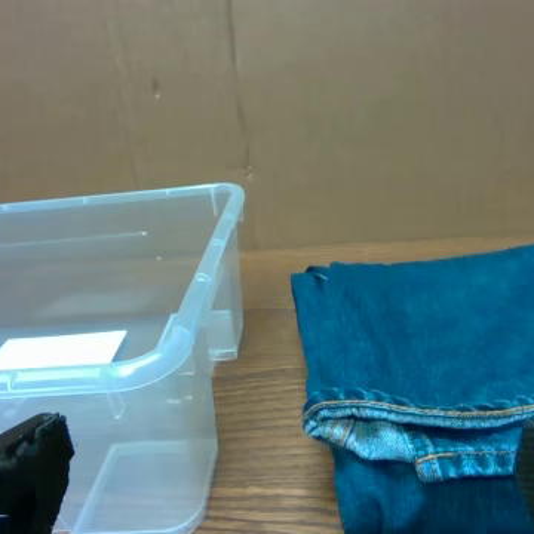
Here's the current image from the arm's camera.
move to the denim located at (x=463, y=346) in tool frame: Right by 12 centimeters / down by 12 centimeters / forward by 21 centimeters
